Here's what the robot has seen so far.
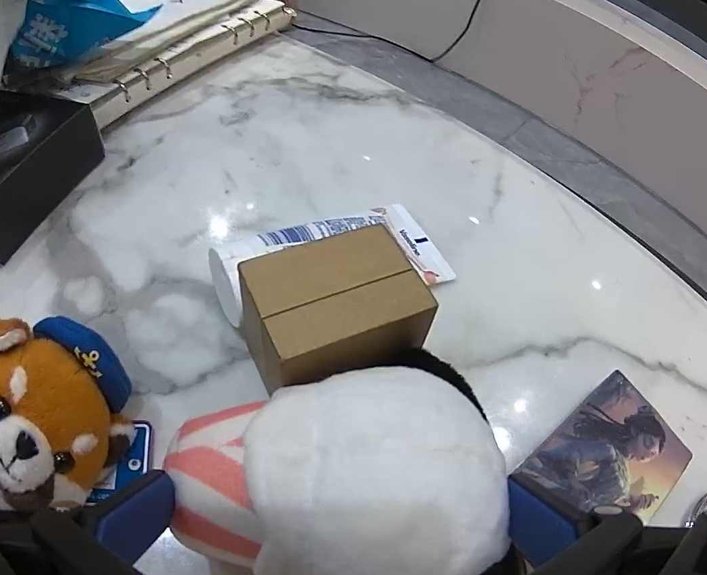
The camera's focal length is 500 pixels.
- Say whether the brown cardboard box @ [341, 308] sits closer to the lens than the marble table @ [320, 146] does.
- Yes
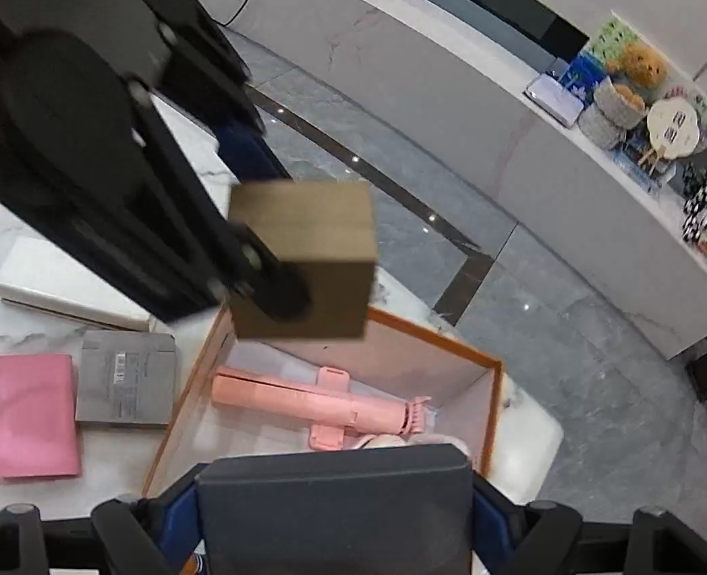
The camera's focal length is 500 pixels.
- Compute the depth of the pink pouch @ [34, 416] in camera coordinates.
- Roughly 32.7 cm.
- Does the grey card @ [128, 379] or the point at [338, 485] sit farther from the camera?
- The grey card @ [128, 379], by depth.
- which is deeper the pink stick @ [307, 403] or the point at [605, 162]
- The point at [605, 162] lies farther out.
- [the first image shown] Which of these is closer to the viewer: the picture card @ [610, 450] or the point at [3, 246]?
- The picture card @ [610, 450] is nearer the lens.
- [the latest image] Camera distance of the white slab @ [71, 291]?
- The depth is 38.3 cm.
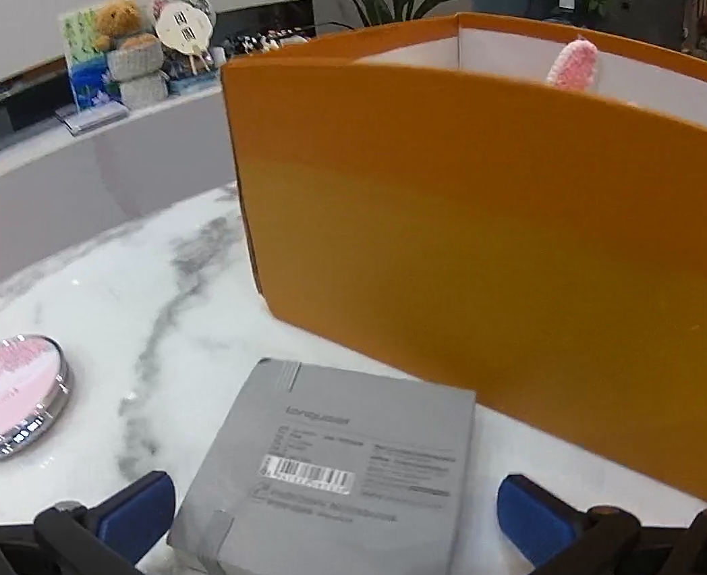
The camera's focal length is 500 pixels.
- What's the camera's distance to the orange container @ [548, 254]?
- The orange container @ [548, 254] sits about 13.7 cm away.
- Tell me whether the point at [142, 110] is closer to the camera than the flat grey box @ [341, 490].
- No
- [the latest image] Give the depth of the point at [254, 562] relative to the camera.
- 12.1 cm, roughly.
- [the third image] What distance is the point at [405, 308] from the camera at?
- That's 18.1 cm.
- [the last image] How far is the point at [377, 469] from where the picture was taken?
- 14.4 cm.
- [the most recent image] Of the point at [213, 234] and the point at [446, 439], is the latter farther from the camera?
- No
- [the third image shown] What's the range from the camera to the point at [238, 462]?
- Close to 14.8 cm.
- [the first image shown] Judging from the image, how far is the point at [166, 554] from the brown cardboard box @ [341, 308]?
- About 11.2 cm.
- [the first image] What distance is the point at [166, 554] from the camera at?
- The point at [166, 554] sits about 16.1 cm away.
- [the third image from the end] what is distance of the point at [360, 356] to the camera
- Maybe 17.1 cm.
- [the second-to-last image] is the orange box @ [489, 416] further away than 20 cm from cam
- Yes
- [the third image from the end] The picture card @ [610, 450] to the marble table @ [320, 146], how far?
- That's roughly 23.4 cm.
